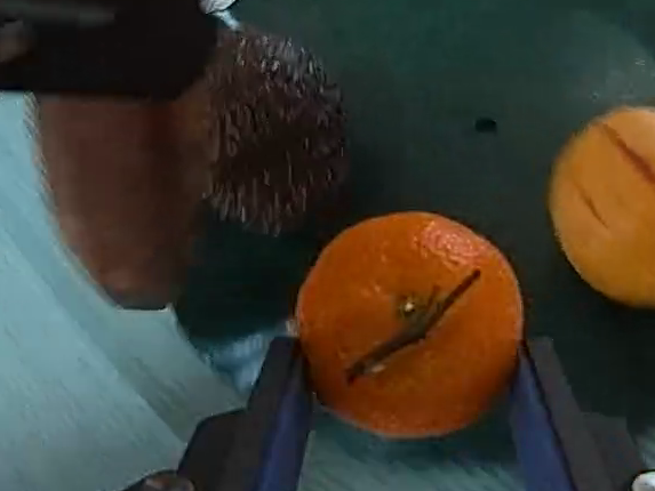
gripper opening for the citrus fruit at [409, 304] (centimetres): 3.7
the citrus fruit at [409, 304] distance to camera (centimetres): 10.6
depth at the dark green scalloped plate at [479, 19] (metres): 0.272
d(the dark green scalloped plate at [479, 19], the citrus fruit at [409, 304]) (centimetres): 18.7
